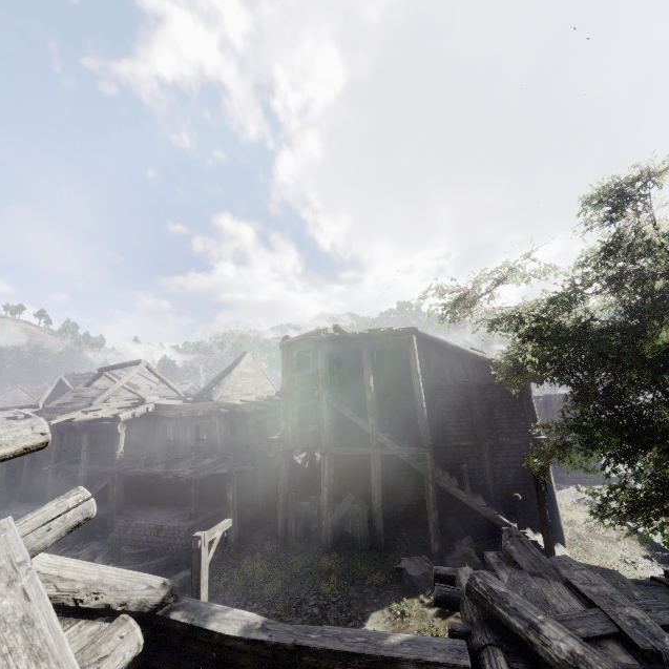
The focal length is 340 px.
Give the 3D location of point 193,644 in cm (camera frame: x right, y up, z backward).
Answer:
(-181, -400, -429)

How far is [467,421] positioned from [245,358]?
1454 cm

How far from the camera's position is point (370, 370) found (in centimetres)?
1631

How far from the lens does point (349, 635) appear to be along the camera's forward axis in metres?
4.10

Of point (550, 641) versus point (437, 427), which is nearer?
point (550, 641)

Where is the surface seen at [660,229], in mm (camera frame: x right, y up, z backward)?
(7047, 2233, -7293)

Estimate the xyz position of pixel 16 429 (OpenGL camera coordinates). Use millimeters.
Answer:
(-2084, -631, -2196)

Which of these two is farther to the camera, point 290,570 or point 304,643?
point 290,570

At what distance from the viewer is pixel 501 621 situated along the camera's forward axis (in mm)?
3896

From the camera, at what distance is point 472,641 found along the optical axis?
4050 millimetres

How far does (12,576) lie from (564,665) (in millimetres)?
4594

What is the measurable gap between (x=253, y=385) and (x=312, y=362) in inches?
333

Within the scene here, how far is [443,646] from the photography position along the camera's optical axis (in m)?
3.81

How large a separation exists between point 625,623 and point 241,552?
1515 cm

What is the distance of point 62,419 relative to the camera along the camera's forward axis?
62.4 feet

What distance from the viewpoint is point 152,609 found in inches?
172

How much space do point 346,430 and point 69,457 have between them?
1831 centimetres

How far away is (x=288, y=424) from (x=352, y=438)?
361 cm

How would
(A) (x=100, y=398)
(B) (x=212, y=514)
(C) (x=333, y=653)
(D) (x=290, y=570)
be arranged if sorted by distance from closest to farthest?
(C) (x=333, y=653), (D) (x=290, y=570), (B) (x=212, y=514), (A) (x=100, y=398)

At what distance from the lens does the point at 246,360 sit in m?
23.1

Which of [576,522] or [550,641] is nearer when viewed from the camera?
[550,641]

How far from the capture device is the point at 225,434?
1911 cm

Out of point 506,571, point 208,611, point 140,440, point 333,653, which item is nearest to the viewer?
point 333,653
